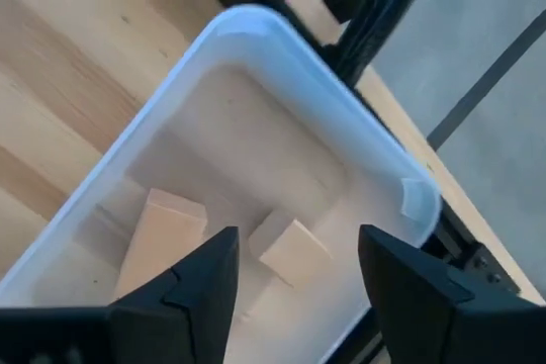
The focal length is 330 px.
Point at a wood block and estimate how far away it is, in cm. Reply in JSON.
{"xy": [286, 247], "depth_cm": 17.5}
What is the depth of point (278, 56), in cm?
13.4
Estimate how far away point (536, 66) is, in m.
1.440
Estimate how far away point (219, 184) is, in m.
0.189
